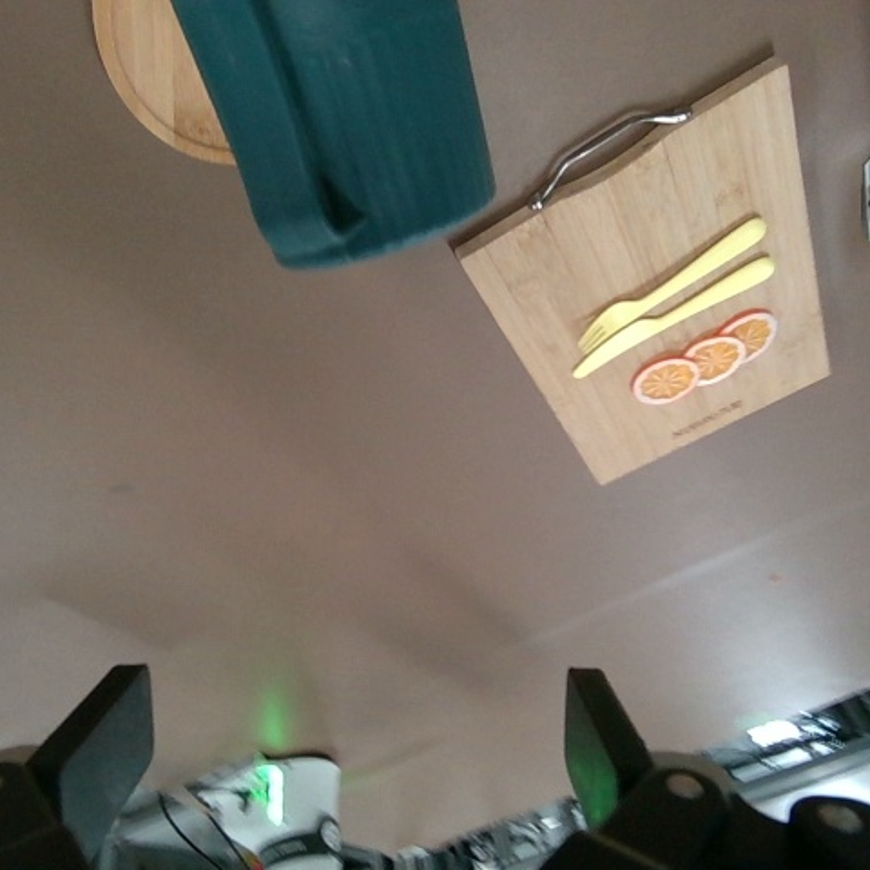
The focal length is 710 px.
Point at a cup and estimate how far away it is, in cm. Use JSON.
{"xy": [345, 118], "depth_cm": 17.9}
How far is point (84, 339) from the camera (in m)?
0.509
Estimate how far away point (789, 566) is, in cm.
96.3
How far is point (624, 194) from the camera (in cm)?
48.5
